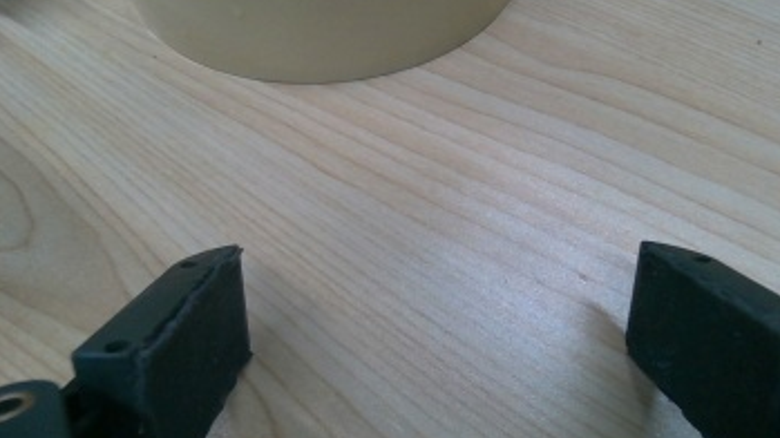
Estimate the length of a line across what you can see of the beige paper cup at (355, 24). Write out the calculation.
Actual span ~ 9.8 cm
Edge pixels: (148, 24), (486, 24)
Span in pixels = 486 - 148 = 338 px
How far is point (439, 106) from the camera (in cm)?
13.2
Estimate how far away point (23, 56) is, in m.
0.14
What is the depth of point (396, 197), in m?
0.12
